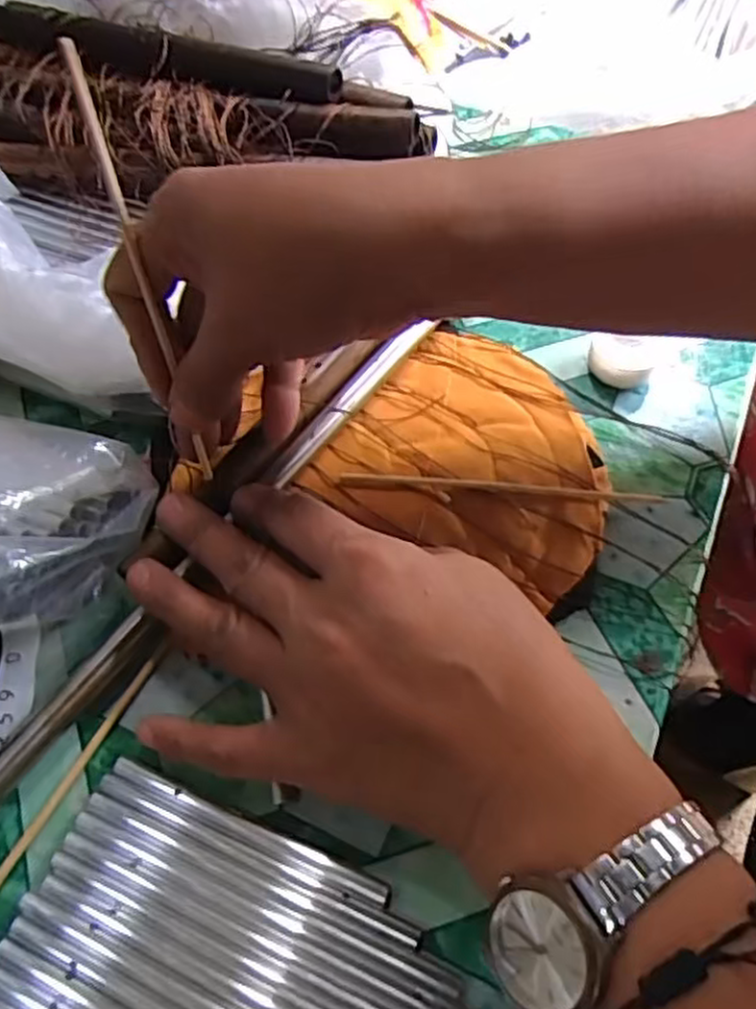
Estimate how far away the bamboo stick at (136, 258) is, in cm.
24.9
